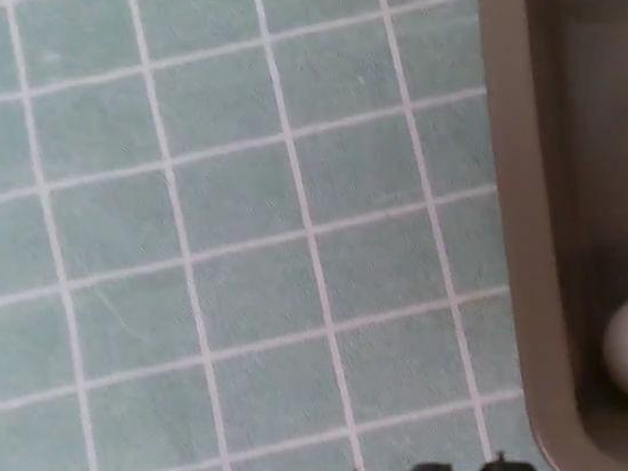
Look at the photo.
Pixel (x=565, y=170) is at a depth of 0.37 m.
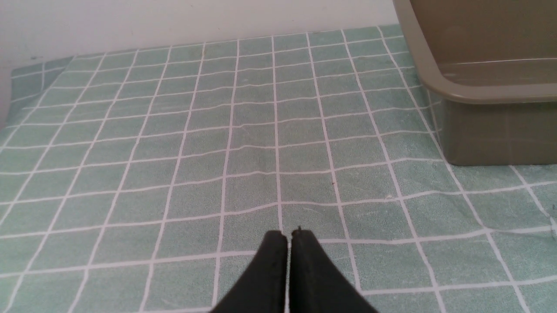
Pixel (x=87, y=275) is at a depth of 0.28 m.
